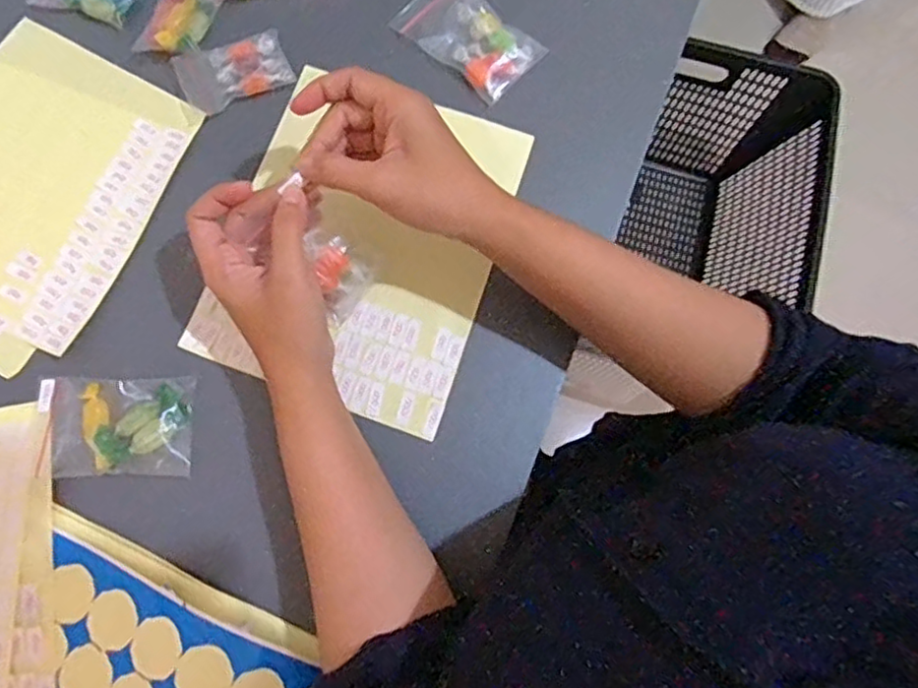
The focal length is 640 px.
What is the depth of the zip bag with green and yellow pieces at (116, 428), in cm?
36.9
